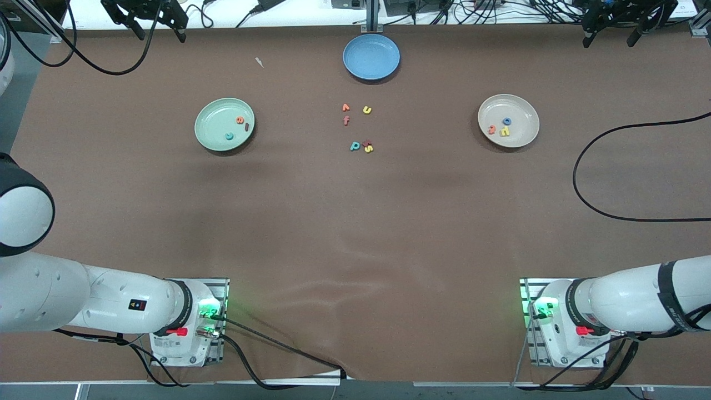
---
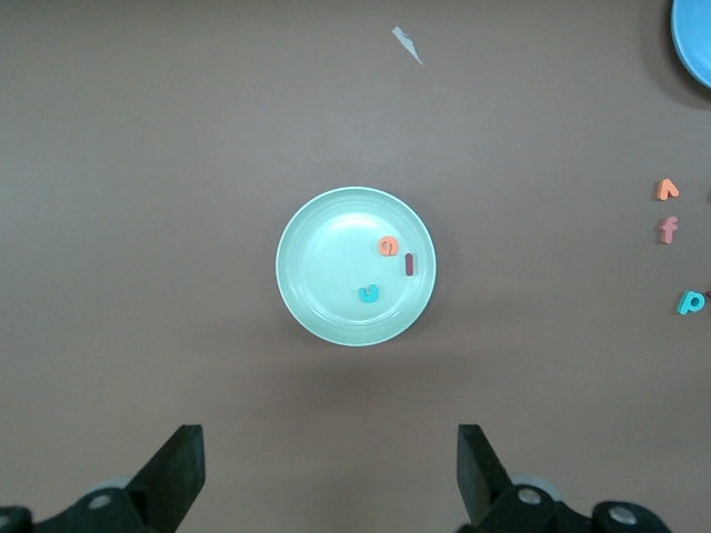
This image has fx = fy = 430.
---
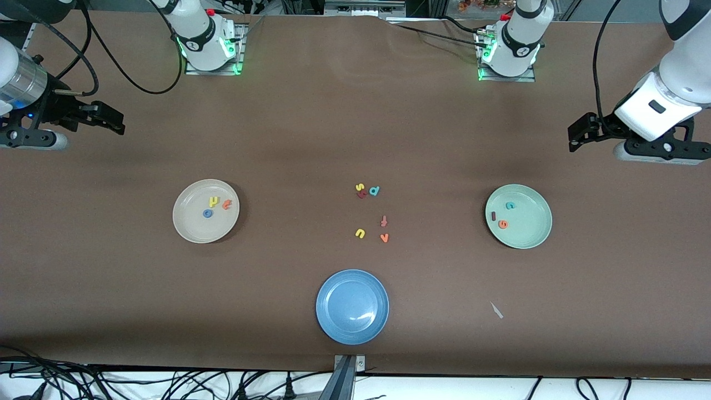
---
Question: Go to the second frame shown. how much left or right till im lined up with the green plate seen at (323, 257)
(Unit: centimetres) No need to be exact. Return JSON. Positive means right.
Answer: {"right_cm": -4}

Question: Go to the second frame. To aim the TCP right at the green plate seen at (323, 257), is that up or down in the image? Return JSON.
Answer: {"answer": "up"}

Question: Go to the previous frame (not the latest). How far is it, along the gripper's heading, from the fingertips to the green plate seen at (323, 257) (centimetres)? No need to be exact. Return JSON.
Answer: {"answer_cm": 39}

